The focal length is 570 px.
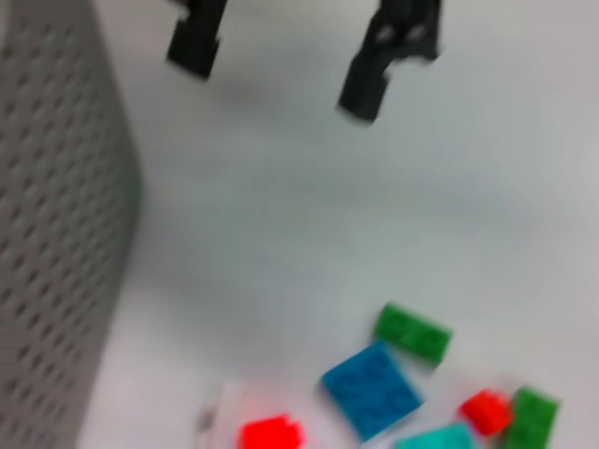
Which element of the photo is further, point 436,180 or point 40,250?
point 436,180

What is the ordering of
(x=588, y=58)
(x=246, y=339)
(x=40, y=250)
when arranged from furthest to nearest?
(x=588, y=58) → (x=246, y=339) → (x=40, y=250)

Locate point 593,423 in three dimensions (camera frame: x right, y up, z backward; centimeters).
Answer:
(12.7, -8.2, -24.2)

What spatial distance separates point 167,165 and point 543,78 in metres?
0.224

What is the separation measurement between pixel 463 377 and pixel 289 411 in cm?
7.7

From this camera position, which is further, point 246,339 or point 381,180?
point 381,180

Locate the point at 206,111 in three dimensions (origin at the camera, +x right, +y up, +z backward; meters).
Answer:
(-0.048, 0.064, -0.314)

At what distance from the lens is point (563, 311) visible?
266 mm

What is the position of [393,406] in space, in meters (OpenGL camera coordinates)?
(0.040, -0.072, -0.232)

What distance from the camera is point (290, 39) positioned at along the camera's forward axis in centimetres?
34.6

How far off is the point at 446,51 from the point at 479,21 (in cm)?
3.7

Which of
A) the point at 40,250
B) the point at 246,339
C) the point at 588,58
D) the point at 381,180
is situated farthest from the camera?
the point at 588,58

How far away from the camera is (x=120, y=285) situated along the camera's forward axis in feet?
0.841

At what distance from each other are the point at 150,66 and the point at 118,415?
194mm

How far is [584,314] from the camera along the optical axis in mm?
266

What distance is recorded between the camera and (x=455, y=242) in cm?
28.1

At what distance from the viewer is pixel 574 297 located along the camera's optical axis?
270 mm

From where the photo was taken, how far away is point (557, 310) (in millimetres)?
266

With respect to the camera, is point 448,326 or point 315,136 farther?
point 315,136

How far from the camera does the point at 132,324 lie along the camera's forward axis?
25.3 cm

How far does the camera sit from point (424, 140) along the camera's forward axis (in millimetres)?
312

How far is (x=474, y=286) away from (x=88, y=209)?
175 millimetres

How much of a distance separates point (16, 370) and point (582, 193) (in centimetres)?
27.3
